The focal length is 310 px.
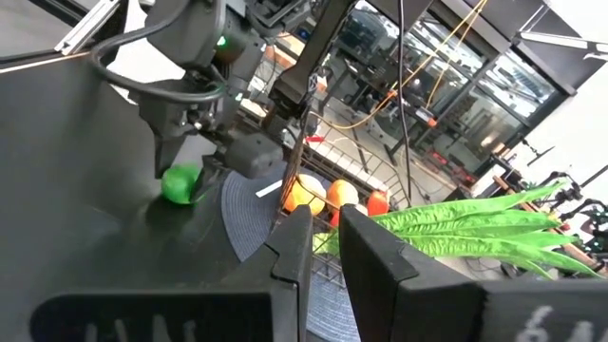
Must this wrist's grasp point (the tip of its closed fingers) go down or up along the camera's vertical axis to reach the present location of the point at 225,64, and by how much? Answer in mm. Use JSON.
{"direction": "up", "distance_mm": 121}

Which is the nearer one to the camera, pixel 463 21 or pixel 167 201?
pixel 167 201

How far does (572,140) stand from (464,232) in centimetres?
440.9

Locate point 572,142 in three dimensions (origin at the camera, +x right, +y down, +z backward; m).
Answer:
(3.164, -0.300, -3.565)

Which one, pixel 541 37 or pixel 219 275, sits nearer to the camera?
pixel 219 275

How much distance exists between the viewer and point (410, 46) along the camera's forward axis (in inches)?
150.72

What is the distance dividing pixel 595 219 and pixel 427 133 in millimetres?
2020

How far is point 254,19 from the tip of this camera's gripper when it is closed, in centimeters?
24.1

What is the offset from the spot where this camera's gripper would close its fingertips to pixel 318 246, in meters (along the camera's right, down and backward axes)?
(0.014, 0.098, -0.346)

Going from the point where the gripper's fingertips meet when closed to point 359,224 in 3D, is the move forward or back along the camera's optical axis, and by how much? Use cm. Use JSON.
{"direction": "back", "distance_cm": 2.2}

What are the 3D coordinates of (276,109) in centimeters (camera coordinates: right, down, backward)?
(-5.3, -12.3, -65.6)

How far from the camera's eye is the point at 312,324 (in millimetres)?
359

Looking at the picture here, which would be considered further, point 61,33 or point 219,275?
point 61,33

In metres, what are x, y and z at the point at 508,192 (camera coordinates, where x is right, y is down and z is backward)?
(2.217, 0.264, -3.276)

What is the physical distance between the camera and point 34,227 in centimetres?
26.4

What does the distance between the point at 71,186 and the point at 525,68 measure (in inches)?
189.22

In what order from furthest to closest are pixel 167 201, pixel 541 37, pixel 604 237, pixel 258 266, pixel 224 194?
pixel 541 37, pixel 604 237, pixel 224 194, pixel 167 201, pixel 258 266

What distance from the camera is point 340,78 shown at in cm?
408.3

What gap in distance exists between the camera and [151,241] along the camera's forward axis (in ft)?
1.054

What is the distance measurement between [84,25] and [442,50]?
4.074 metres

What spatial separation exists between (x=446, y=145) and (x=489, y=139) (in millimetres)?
550

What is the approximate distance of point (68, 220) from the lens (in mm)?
286

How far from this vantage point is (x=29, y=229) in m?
0.262

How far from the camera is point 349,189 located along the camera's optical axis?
1.909 ft

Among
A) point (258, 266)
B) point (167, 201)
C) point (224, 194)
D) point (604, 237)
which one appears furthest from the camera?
point (604, 237)

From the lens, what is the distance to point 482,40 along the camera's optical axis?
12.048ft

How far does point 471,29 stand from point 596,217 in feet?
7.816
